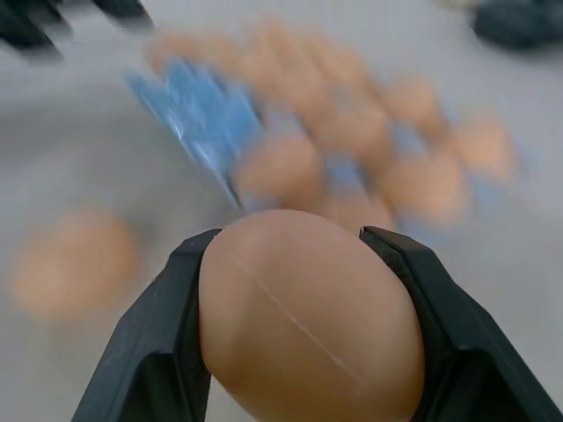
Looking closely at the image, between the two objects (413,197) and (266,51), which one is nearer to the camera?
(413,197)

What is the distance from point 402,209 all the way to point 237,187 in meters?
0.078

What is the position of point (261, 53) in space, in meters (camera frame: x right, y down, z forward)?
(-0.010, -0.107, 0.236)

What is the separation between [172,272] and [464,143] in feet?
0.519

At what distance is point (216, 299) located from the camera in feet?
0.208

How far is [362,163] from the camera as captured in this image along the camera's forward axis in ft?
0.569

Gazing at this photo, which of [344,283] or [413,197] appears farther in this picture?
[413,197]

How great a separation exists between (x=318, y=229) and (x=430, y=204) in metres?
0.099

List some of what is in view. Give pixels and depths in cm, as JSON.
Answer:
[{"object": "held egg", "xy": [310, 321], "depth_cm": 5.8}]

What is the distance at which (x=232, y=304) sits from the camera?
6.1 cm

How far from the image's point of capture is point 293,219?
74 millimetres

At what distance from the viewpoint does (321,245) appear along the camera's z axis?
0.221 feet

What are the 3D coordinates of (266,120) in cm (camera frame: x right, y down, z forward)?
(-0.5, -4.9, 19.1)

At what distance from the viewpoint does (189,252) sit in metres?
0.076

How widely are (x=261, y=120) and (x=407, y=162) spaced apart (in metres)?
0.081

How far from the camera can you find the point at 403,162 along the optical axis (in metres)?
0.164

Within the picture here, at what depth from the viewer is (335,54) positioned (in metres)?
0.236
